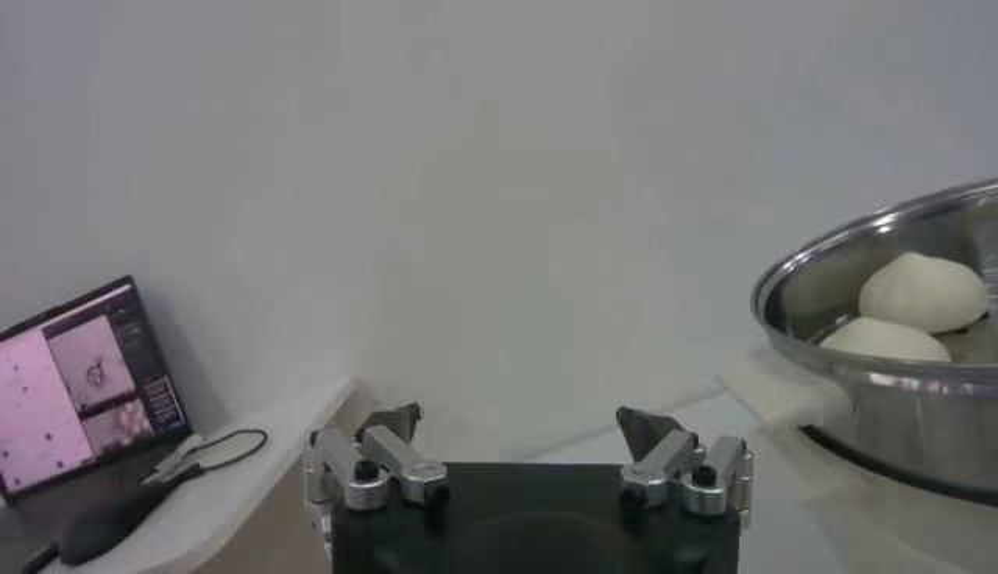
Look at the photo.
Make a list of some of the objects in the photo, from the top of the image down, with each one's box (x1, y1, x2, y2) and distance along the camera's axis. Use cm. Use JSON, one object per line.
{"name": "metal steamer pot", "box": [752, 179, 998, 504], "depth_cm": 24.6}
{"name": "white steamed bun", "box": [859, 253, 989, 334], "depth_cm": 36.5}
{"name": "laptop", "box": [0, 276, 190, 572], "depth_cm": 74.1}
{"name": "white steamed bun", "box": [820, 317, 951, 362], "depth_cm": 32.3}
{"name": "black rubber bulb", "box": [58, 465, 203, 566], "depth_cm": 48.3}

